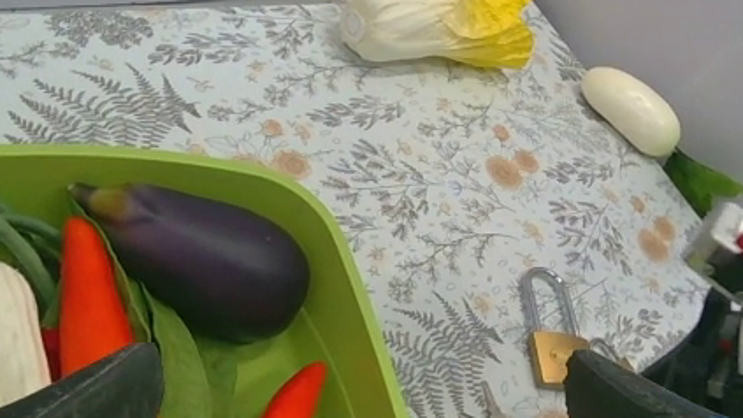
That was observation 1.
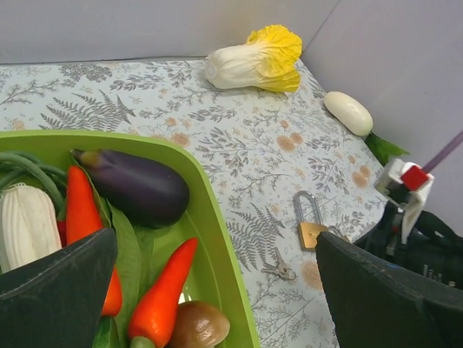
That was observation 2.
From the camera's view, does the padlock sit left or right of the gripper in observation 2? Right
